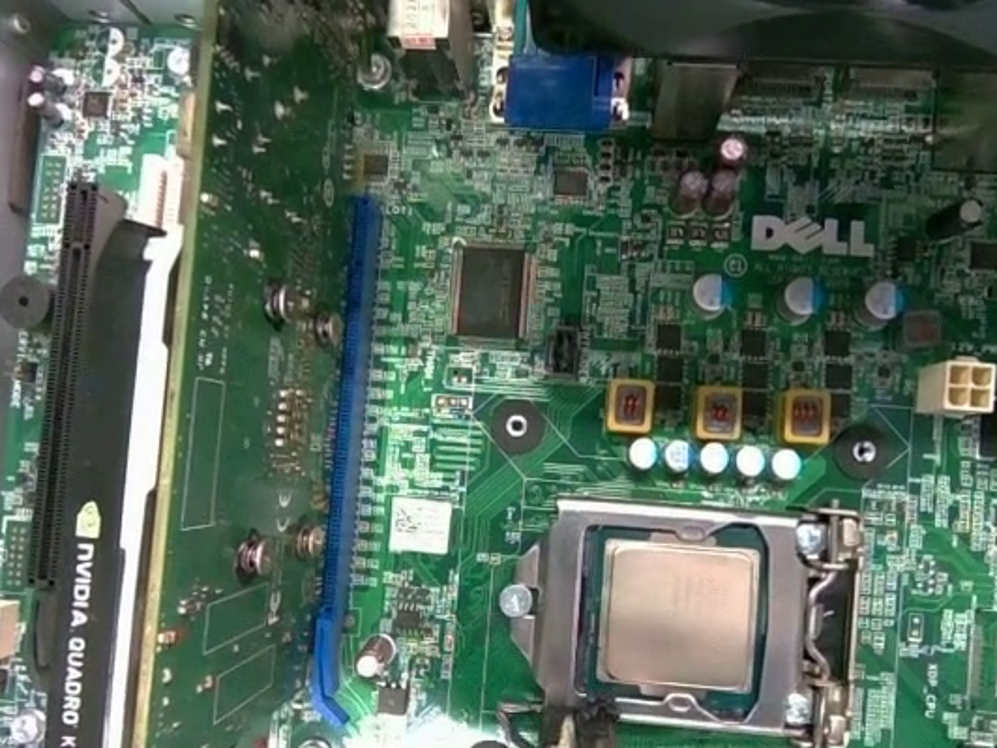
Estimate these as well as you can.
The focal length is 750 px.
Measuring sideways from the dark square metal-framed socket, which edge of the frame, left or right, could a ruler reach in the shortest distance? Right
Compared with the spot now at the image centre, does the dark square metal-framed socket slip out of the picture later or earlier when the camera turns right? Later
